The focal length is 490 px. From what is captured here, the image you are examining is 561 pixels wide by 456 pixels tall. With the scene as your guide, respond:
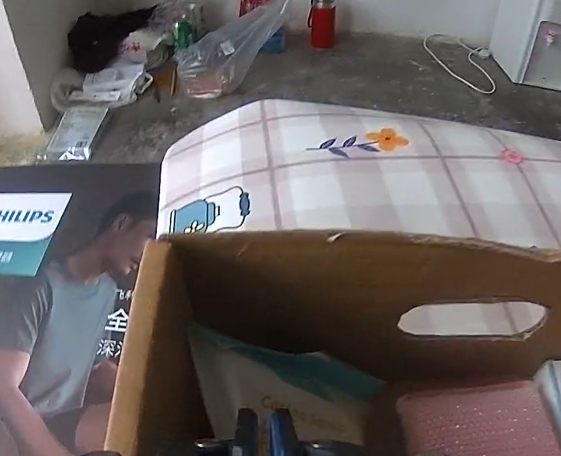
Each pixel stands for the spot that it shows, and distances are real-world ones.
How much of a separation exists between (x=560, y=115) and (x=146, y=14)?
136.9 cm

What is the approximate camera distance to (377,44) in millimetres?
1627

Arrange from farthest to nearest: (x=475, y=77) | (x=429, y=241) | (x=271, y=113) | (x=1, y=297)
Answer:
1. (x=475, y=77)
2. (x=271, y=113)
3. (x=1, y=297)
4. (x=429, y=241)

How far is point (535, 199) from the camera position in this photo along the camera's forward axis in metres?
0.39

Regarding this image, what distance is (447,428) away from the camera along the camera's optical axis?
0.683 ft

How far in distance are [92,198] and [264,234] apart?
0.31 metres

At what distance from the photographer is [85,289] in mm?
367

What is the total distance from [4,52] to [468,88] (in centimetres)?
135.1

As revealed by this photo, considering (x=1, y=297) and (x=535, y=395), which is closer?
(x=535, y=395)

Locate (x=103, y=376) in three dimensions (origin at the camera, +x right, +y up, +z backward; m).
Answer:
(-0.123, -0.100, -0.316)

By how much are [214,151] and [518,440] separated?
344 mm

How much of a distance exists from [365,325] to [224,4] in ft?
5.33

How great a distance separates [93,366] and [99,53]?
132.5cm

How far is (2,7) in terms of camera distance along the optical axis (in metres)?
1.00

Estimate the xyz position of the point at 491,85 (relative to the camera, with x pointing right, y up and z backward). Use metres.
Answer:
(0.693, 0.493, -1.488)

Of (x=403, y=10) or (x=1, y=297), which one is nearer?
(x=1, y=297)

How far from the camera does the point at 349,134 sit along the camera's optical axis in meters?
0.44

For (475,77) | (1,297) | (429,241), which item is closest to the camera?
(429,241)

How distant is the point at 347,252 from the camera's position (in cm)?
18.4

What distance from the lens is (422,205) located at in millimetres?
378

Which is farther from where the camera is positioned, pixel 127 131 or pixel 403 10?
pixel 403 10

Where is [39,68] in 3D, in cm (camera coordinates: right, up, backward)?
(-65.7, 46.9, -121.3)

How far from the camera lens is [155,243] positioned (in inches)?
6.89
